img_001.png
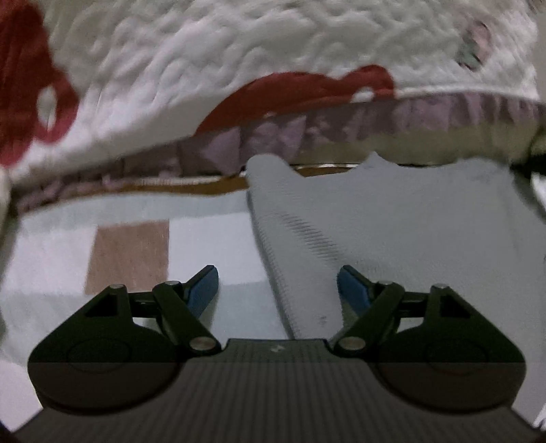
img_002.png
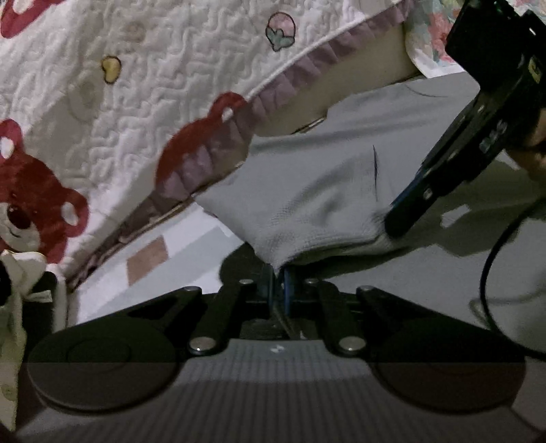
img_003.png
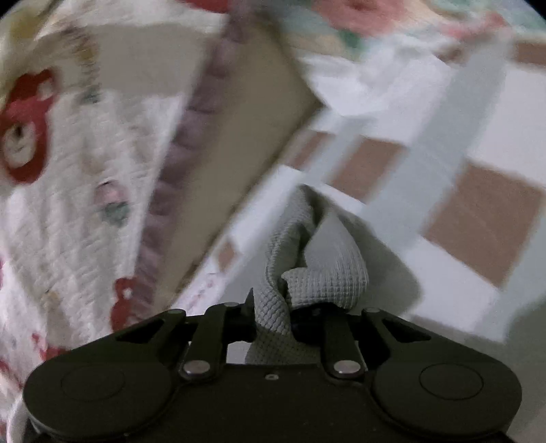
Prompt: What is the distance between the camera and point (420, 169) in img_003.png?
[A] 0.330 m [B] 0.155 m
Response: [B] 0.155 m

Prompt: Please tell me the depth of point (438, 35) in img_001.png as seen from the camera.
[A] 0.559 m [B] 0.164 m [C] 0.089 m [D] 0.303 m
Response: [B] 0.164 m

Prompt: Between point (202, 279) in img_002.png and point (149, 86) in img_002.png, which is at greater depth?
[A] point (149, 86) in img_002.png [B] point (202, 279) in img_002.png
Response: [A] point (149, 86) in img_002.png

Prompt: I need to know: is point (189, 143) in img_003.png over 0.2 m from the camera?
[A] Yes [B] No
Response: [A] Yes

